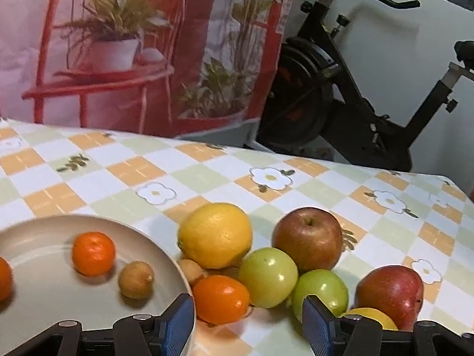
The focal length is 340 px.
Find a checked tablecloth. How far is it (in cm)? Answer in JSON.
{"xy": [208, 175], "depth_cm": 41.2}
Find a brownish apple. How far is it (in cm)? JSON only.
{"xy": [308, 239], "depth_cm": 27.1}
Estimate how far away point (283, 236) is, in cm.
28.0
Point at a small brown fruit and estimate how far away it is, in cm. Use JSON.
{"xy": [136, 279], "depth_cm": 23.1}
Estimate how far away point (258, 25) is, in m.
1.051
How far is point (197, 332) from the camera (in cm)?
23.8
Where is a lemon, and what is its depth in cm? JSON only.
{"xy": [215, 234], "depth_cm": 26.2}
